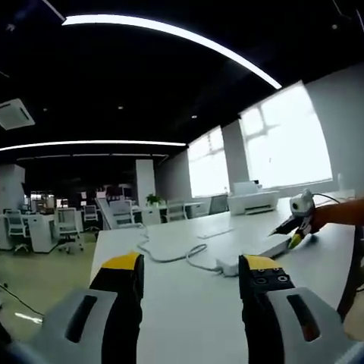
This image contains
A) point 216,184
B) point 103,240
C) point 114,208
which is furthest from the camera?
point 216,184

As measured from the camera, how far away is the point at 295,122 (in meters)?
2.11

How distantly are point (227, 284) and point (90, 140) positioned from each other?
424.2 cm

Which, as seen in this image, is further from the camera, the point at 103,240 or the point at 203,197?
the point at 203,197

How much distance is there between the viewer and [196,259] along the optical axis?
1.438ft

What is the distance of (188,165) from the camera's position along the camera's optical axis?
5281 millimetres

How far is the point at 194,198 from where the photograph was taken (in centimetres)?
498.0

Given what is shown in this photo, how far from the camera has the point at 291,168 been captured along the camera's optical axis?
7.546 feet

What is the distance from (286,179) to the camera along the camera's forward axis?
94.34 inches

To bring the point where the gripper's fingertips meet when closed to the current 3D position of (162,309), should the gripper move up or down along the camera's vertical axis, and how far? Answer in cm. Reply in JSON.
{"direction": "down", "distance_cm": 16.4}

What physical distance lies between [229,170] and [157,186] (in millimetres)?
4331

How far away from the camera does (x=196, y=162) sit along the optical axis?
15.996ft

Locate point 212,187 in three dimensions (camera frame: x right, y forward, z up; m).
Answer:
(0.828, 4.243, -0.153)

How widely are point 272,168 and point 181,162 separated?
3498mm

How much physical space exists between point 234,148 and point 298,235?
3.37 metres

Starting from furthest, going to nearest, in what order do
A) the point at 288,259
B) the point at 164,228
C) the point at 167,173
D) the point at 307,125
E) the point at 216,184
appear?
the point at 167,173 > the point at 216,184 > the point at 307,125 > the point at 164,228 > the point at 288,259

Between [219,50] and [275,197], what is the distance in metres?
1.73

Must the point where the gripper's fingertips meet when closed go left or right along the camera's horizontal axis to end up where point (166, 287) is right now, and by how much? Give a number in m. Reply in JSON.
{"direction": "left", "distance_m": 0.038}

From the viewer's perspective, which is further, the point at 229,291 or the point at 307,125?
the point at 307,125

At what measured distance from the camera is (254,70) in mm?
1648

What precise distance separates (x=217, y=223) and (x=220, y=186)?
121.85 inches

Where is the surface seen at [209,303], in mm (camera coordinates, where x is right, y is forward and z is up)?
(45, 213, -208)

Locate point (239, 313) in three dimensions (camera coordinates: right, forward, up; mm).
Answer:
(84, 166, -198)

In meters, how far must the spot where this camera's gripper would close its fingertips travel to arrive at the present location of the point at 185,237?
0.65

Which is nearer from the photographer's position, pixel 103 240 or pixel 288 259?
pixel 288 259

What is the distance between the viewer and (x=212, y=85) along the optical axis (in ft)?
8.06

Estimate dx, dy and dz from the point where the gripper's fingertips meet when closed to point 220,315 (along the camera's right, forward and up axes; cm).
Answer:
(5.3, 4.7, -15.1)
